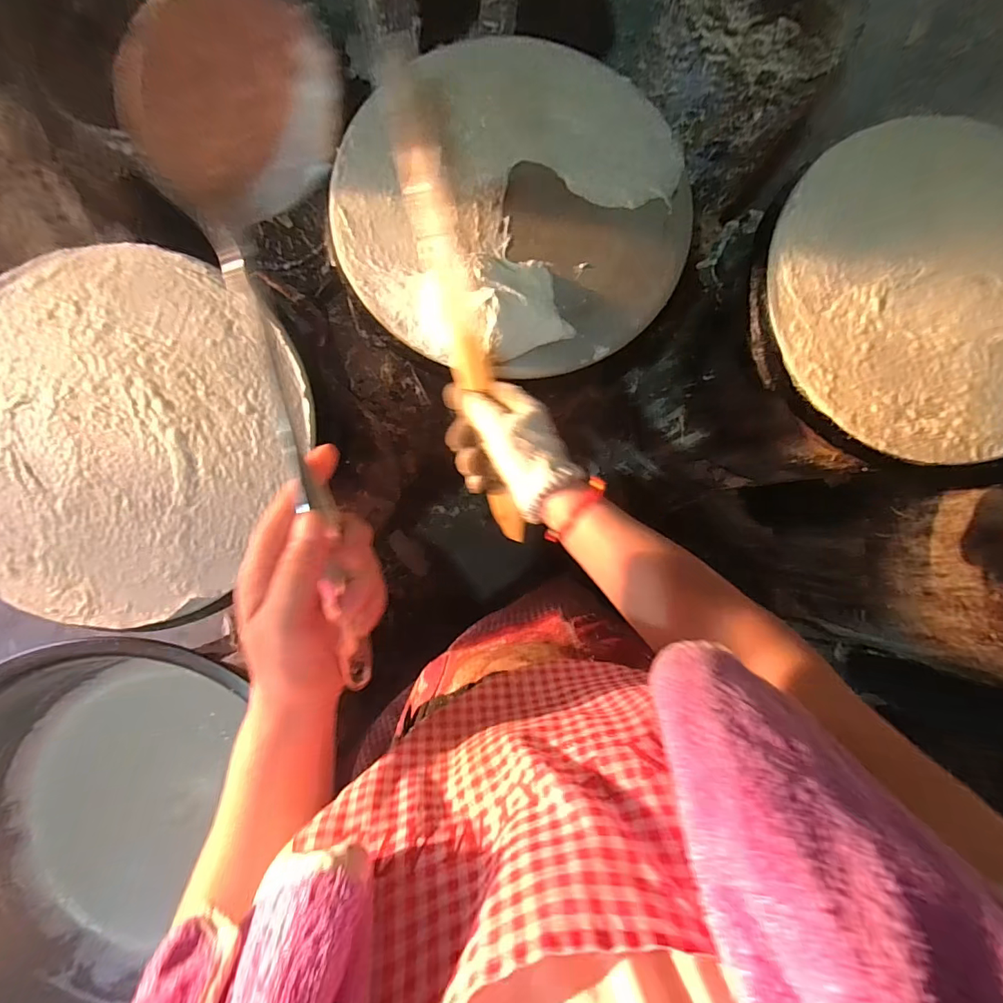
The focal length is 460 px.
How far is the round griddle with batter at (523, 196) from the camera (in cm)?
48.8
